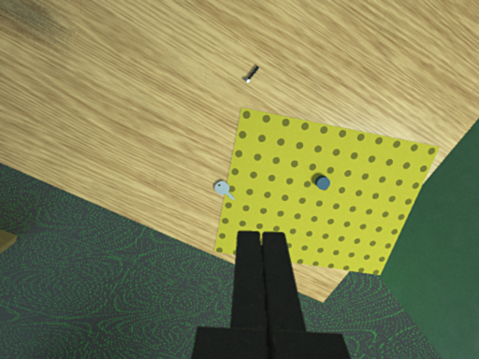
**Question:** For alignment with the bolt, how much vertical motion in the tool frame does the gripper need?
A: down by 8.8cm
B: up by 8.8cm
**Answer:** B: up by 8.8cm

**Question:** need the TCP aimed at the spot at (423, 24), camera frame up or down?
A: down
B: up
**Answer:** B: up

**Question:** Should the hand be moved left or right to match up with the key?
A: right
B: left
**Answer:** B: left

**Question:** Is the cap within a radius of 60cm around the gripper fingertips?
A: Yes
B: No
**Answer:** A: Yes

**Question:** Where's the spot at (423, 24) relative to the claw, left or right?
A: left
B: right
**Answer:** B: right

